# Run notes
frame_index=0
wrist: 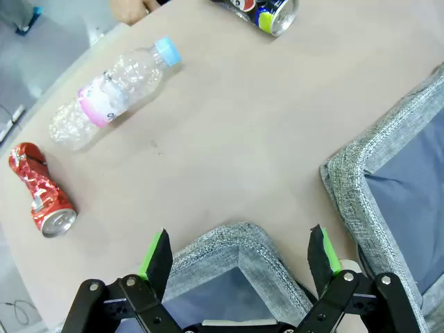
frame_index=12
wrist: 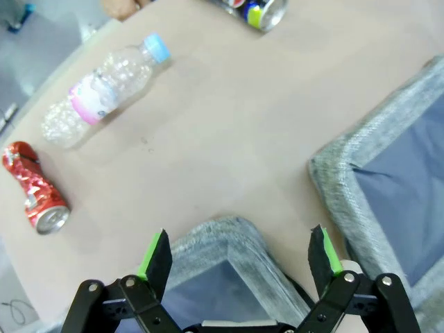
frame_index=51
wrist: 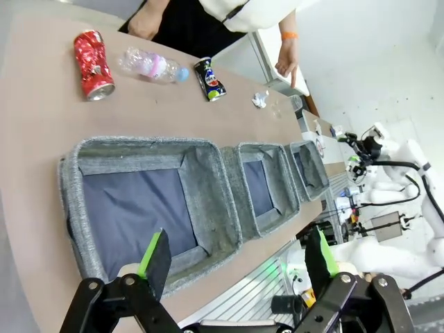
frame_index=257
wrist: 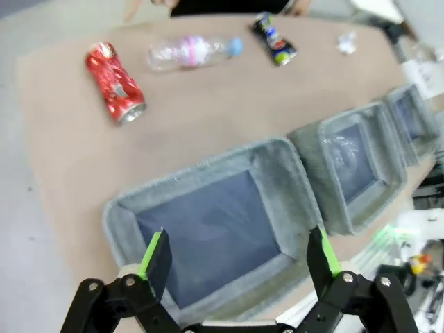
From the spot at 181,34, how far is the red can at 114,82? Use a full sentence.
The actual distance between the spot at 181,34 and the red can at 114,82 is close to 180mm.
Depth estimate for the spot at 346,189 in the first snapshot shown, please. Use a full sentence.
The spot at 346,189 in the first snapshot shown is at a depth of 163mm.
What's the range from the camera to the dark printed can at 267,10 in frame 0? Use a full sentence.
As far as I can tell, the dark printed can at 267,10 in frame 0 is 215mm from the camera.
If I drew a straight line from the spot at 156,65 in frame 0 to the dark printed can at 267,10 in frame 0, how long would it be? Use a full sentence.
Measured in 3D, the distance from the spot at 156,65 in frame 0 to the dark printed can at 267,10 in frame 0 is 127mm.
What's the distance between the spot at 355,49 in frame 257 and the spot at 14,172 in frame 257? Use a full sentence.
The vector from the spot at 355,49 in frame 257 to the spot at 14,172 in frame 257 has a length of 1512mm.
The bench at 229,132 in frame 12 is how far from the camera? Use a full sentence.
Looking through the camera, the bench at 229,132 in frame 12 is about 251mm away.
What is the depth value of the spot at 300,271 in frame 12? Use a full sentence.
The depth at the spot at 300,271 in frame 12 is 230mm.
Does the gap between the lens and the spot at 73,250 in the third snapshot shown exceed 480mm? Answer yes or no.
No
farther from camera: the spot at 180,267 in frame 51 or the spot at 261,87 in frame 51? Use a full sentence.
As for the spot at 180,267 in frame 51 and the spot at 261,87 in frame 51, the farther away is the spot at 261,87 in frame 51.
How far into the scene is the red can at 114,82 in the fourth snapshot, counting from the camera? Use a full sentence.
From where the picture was taken, the red can at 114,82 in the fourth snapshot is about 327mm away.
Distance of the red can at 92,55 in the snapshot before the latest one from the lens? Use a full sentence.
Looking through the camera, the red can at 92,55 in the snapshot before the latest one is about 355mm away.
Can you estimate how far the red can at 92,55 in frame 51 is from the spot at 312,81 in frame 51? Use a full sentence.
The segment joining the spot at 312,81 in frame 51 and the red can at 92,55 in frame 51 has a length of 4030mm.
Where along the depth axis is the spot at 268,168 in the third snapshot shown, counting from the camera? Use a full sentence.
The z-distance from the camera to the spot at 268,168 in the third snapshot shown is 784mm.
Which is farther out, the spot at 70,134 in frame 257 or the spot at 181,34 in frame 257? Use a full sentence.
Looking at the spot at 70,134 in frame 257 and the spot at 181,34 in frame 257, the one further back is the spot at 181,34 in frame 257.
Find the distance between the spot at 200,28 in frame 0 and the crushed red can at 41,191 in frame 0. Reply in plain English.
Straight-line distance, the spot at 200,28 in frame 0 to the crushed red can at 41,191 in frame 0: 272mm.
